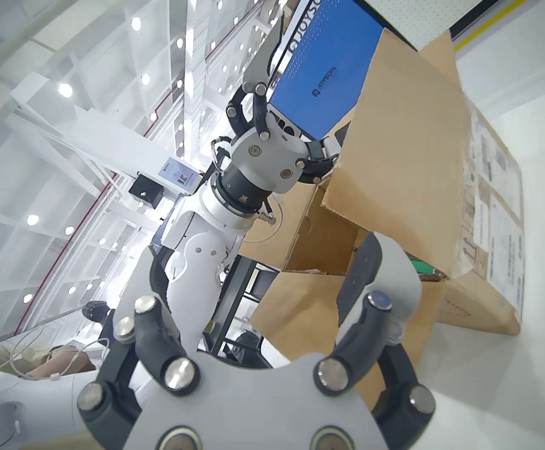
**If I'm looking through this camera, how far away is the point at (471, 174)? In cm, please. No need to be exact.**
20 cm

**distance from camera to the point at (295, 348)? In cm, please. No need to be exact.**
26 cm

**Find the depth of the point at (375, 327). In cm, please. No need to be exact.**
6 cm

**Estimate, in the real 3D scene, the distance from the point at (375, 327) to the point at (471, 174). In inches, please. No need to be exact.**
10 in

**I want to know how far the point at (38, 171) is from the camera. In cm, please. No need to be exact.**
327 cm

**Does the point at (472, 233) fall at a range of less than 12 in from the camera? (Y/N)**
Y

